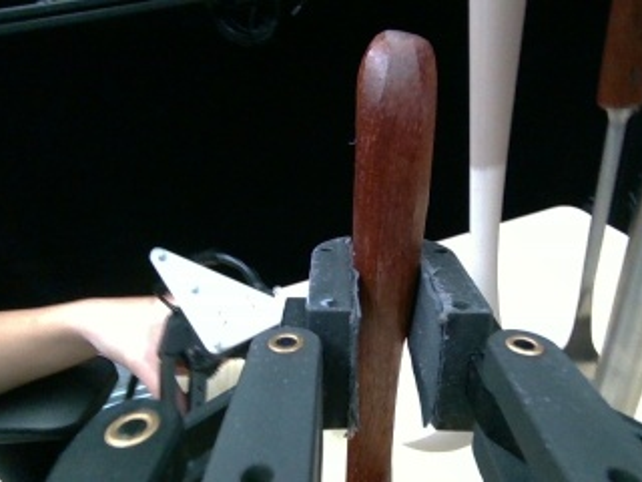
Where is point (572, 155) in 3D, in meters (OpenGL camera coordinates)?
(0.769, 0.260, -1.297)

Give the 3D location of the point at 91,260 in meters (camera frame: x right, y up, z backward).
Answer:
(-0.573, -0.048, -1.107)

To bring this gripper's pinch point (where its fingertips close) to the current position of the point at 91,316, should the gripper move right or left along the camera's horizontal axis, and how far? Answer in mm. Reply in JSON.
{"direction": "left", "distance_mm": 207}

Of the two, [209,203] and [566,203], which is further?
[566,203]

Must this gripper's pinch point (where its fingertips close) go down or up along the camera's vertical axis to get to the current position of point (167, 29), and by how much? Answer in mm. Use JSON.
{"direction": "up", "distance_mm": 432}

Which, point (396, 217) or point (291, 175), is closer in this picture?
point (396, 217)

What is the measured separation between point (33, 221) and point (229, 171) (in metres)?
0.463

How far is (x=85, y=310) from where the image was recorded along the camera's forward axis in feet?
1.251

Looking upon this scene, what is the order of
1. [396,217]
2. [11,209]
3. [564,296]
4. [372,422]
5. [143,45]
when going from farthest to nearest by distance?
[11,209]
[143,45]
[564,296]
[372,422]
[396,217]

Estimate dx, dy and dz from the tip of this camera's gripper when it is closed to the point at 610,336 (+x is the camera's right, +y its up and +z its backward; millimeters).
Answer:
(99, -30, -51)

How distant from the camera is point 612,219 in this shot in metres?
1.314

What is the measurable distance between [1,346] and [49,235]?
76.7 cm

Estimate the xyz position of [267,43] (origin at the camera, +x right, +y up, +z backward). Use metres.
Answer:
(-0.113, 0.425, -0.940)

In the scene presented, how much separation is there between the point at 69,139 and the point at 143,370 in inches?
31.59

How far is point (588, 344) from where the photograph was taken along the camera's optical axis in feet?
0.758

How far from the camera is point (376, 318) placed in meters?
0.093

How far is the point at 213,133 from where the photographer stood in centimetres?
101.3

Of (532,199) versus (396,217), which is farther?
(532,199)

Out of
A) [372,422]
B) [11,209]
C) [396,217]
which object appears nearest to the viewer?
[396,217]

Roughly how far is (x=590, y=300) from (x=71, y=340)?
1.311 ft

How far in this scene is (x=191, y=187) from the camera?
1.068 m

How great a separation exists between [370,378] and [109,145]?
40.44 inches

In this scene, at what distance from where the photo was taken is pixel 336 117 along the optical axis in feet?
3.486

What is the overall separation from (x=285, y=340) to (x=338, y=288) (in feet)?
0.052

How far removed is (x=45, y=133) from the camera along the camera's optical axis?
93.4 centimetres

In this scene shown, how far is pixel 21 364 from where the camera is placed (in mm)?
392

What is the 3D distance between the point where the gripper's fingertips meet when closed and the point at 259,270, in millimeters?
1136
